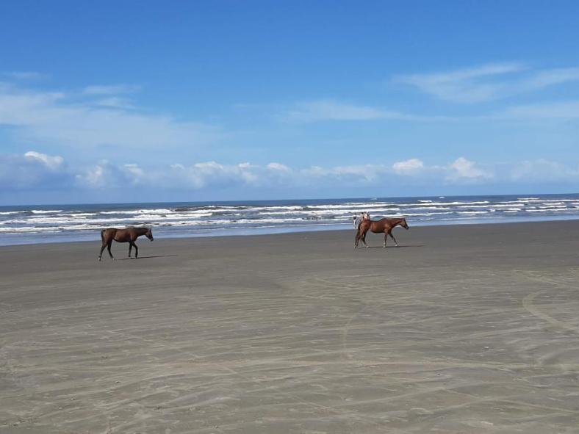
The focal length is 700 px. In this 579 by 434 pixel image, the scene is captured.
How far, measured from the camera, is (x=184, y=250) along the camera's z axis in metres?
23.2

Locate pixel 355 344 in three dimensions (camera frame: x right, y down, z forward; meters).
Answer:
(0.71, 1.37, 7.54)

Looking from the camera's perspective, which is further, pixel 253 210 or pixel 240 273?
pixel 253 210

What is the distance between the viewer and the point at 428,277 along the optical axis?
44.5 feet

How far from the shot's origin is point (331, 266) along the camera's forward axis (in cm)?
1657

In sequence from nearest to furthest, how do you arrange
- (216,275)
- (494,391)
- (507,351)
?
(494,391)
(507,351)
(216,275)

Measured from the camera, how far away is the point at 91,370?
6610mm

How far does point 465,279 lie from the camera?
1320cm

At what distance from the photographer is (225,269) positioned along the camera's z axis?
16.7 m

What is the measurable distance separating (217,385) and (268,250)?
16418mm

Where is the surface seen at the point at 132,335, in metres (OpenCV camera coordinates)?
(-1.87, 1.42, 8.34)

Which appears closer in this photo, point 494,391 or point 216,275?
point 494,391

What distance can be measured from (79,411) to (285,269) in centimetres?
1113

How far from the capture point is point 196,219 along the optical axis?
49995 mm

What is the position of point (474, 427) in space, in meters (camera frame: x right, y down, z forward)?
(1.24, 1.42, 4.74)

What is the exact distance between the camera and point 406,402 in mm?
5357

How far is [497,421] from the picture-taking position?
486 cm

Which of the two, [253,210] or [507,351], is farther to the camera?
[253,210]

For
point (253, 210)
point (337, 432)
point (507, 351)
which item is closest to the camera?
point (337, 432)

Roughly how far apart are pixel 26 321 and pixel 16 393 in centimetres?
407

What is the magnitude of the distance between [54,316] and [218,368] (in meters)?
4.34

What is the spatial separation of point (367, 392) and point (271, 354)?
1.71m

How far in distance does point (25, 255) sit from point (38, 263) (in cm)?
332
